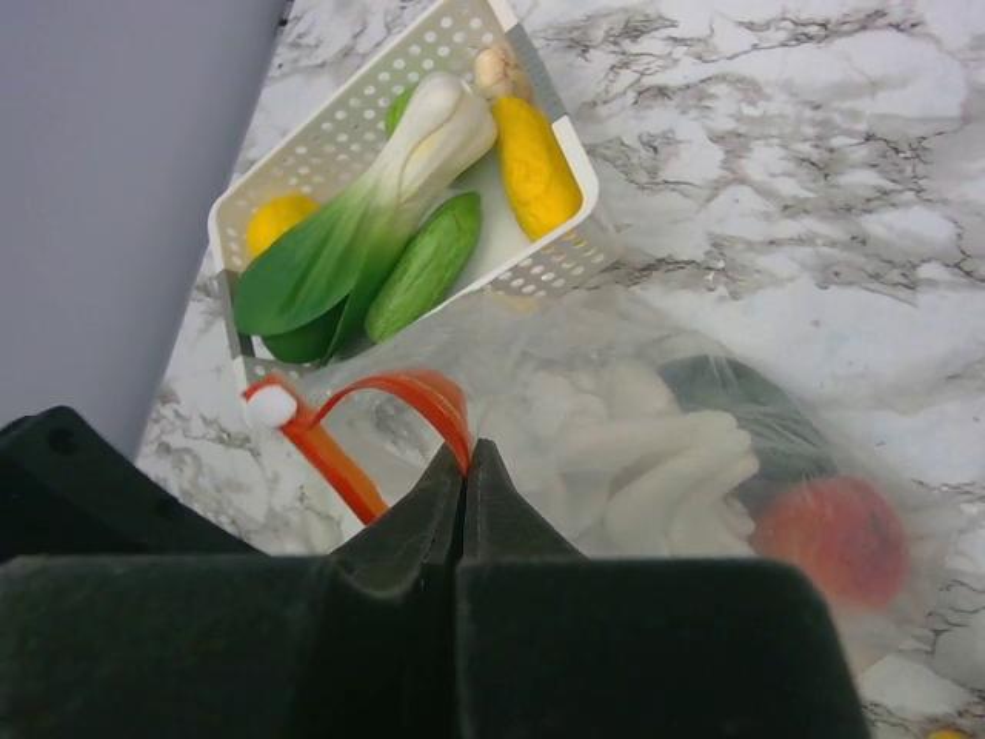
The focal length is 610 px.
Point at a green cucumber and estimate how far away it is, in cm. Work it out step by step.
Pixel: (424, 267)
Endpoints: (382, 341), (476, 192)
Apparent size = sqrt((476 - 382)^2 + (341 - 192)^2) = 176 px
Real size ≈ 12.6 cm
Distance = focal length * real size / apparent size = 610 * 12.6 / 176 = 43.7 cm
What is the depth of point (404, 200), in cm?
40.2
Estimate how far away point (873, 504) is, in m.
0.28
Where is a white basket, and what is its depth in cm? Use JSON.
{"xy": [331, 154], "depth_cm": 49.2}
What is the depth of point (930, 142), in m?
0.32
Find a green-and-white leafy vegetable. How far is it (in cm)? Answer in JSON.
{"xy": [371, 208], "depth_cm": 40.1}
